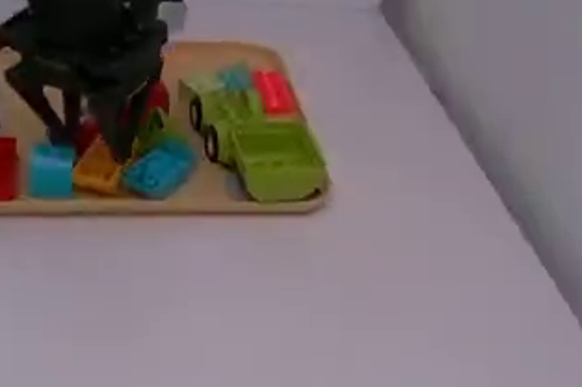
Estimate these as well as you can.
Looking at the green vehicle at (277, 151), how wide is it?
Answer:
6.8 cm wide.
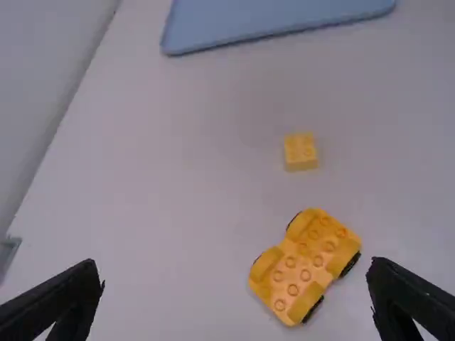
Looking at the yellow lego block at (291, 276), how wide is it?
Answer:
5.0 cm wide.
